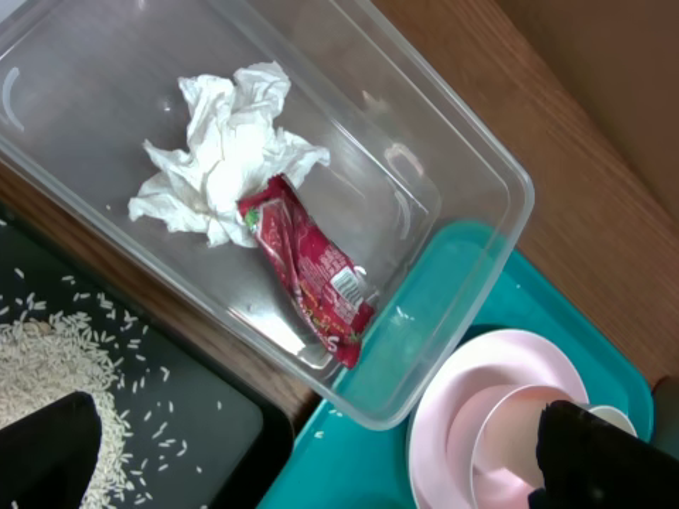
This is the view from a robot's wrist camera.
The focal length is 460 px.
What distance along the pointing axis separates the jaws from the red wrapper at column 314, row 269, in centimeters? Approximately 20.3 centimetres
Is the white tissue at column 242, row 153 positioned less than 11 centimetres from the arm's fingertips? No
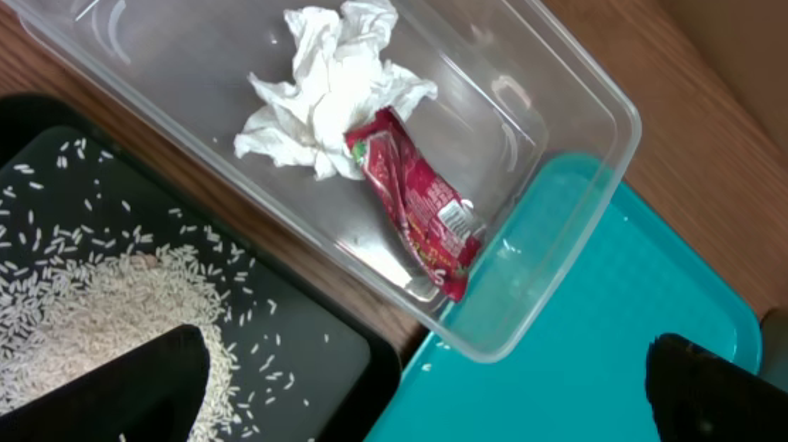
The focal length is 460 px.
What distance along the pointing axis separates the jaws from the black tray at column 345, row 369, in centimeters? Approximately 15.9 centimetres
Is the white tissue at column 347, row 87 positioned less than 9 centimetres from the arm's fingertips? No
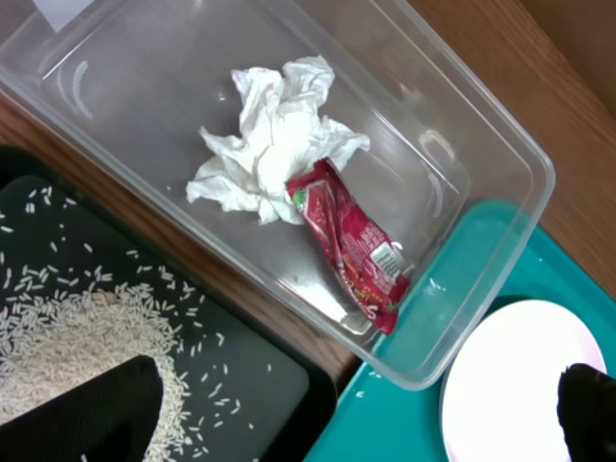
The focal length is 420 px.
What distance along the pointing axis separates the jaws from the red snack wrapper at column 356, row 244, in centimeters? Approximately 20.5 centimetres
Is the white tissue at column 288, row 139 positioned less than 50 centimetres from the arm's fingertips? Yes
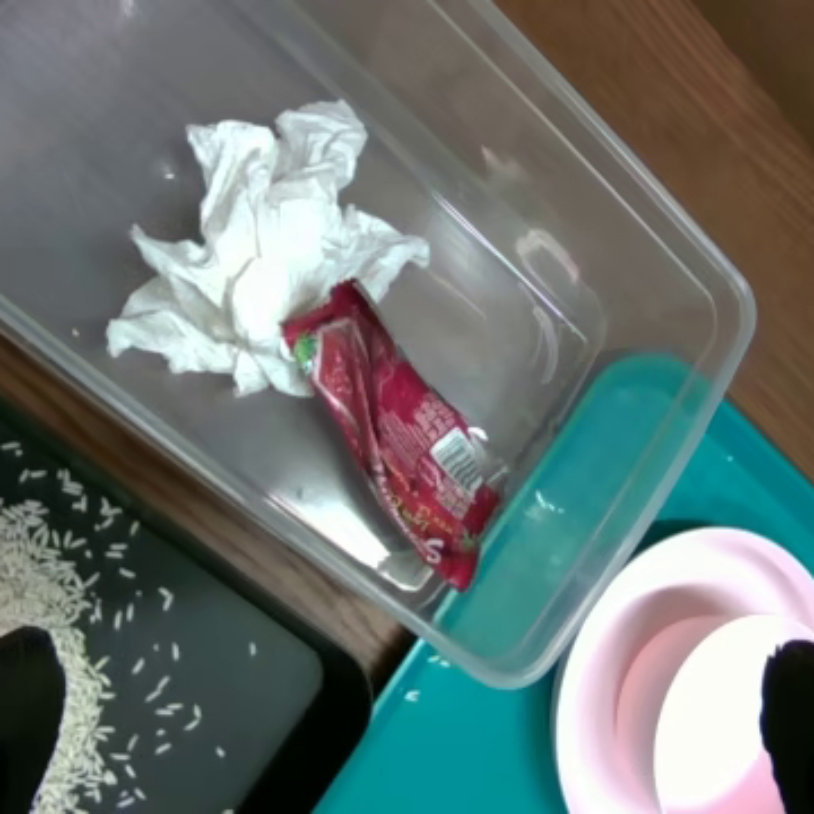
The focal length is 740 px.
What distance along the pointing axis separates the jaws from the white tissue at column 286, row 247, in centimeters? Approximately 20.4 centimetres
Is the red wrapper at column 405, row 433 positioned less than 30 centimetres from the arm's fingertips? Yes
